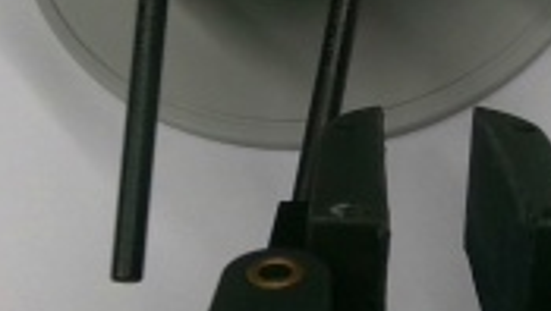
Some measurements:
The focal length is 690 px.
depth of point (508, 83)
around 15.8 cm

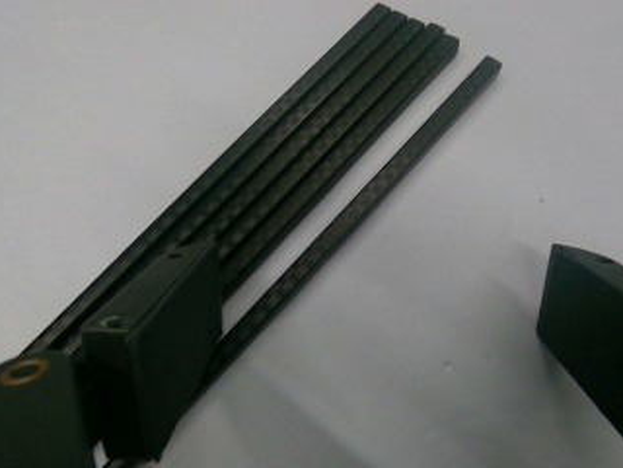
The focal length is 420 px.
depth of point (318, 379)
around 9.9 cm

